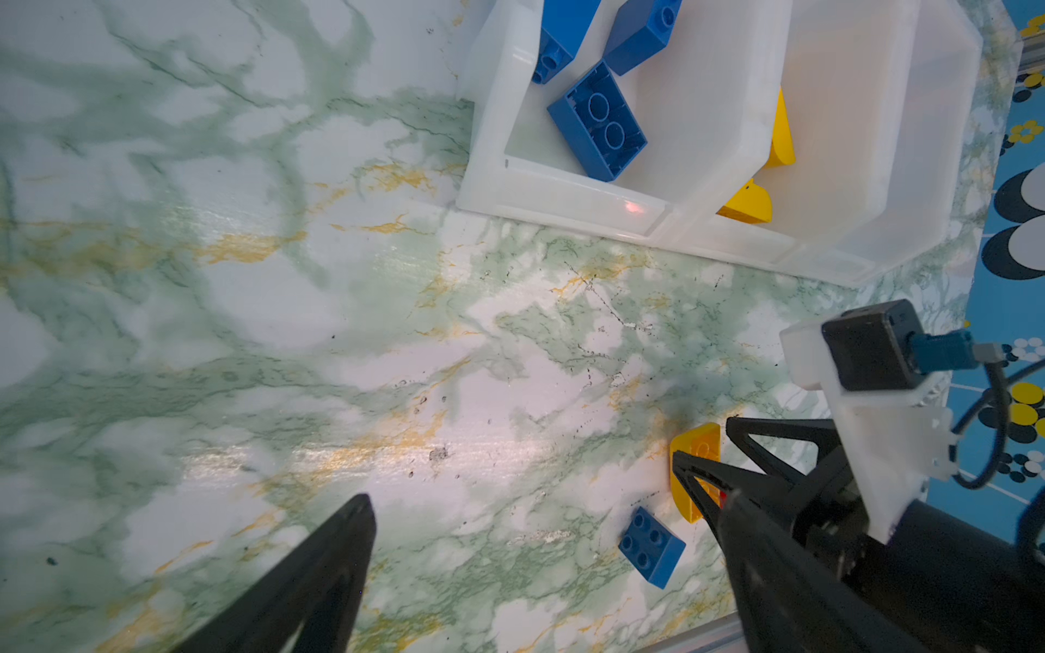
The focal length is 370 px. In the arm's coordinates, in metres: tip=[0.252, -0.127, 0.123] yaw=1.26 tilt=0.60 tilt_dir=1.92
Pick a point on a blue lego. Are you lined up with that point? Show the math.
Blue lego: pixel (593, 116)
Where the gripper would land if lowered vertically: (439, 382)
Offset right in the image ≈ 0.076 m
Offset up in the image ≈ 0.129 m
Image right, in the arm's axes = (cos(yaw), sin(yaw)) = (cos(1.26), sin(1.26)) = (0.306, 0.952)
Image up, in the arm's axes = (-sin(yaw), cos(yaw)) = (-0.952, 0.306)
Move = offset right × image right + offset up × image up = 0.076 × (0.306, 0.952) + 0.129 × (-0.952, 0.306) = (-0.100, 0.112) m
Goal = tip + move = (0.252, -0.127) + (-0.100, 0.112) = (0.152, -0.015) m
Distance to move = √((-0.100)² + 0.112²) = 0.150 m
Lined up (within 0.02 m)? 0.150 ≥ 0.02, so no
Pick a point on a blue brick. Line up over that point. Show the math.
Blue brick: pixel (644, 23)
Where the gripper would land if lowered vertically: (439, 382)
Offset right in the image ≈ 0.094 m
Offset up in the image ≈ 0.169 m
Image right, in the arm's axes = (cos(yaw), sin(yaw)) = (cos(1.26), sin(1.26)) = (0.306, 0.952)
Image up, in the arm's axes = (-sin(yaw), cos(yaw)) = (-0.952, 0.306)
Move = offset right × image right + offset up × image up = 0.094 × (0.306, 0.952) + 0.169 × (-0.952, 0.306) = (-0.132, 0.141) m
Goal = tip + move = (0.252, -0.127) + (-0.132, 0.141) = (0.120, 0.014) m
Distance to move = √((-0.132)² + 0.141²) = 0.193 m
Already lined up (within 0.02 m)? 0.193 ≥ 0.02, so no
